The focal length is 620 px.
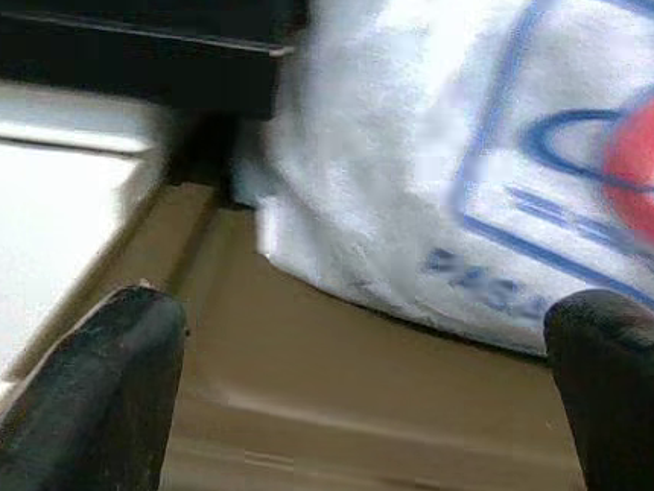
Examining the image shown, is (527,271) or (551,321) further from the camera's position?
(527,271)

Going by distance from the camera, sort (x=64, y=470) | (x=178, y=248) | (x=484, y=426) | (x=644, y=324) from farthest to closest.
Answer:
(x=178, y=248), (x=484, y=426), (x=644, y=324), (x=64, y=470)

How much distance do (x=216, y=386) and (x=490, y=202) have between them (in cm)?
12.0

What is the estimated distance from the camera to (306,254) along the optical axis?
0.953ft

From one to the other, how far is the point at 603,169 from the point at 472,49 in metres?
0.065

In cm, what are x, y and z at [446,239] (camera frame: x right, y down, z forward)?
(4.5, -0.2, 23.8)

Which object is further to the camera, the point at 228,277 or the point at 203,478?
the point at 228,277

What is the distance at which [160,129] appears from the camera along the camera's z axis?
1.053 feet

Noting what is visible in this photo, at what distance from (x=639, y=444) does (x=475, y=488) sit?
116 mm

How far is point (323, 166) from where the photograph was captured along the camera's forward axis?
277 millimetres

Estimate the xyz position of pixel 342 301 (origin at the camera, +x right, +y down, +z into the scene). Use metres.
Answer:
(0.007, 0.025, 0.279)

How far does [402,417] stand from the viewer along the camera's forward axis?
21.2cm

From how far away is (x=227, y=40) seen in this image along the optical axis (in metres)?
0.276

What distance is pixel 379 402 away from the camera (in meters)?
0.219

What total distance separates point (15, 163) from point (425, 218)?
0.208 m

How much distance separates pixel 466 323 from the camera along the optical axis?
0.256 metres

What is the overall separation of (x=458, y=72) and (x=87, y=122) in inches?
7.26

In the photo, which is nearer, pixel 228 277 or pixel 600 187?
pixel 600 187

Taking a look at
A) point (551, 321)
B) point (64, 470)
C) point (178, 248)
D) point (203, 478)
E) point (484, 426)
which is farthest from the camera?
point (178, 248)

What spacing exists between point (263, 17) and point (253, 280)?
0.377 feet

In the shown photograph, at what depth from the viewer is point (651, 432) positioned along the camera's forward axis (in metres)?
0.072

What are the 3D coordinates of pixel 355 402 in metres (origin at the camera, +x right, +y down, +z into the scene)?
(0.010, 0.055, 0.217)

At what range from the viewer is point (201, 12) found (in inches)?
10.65
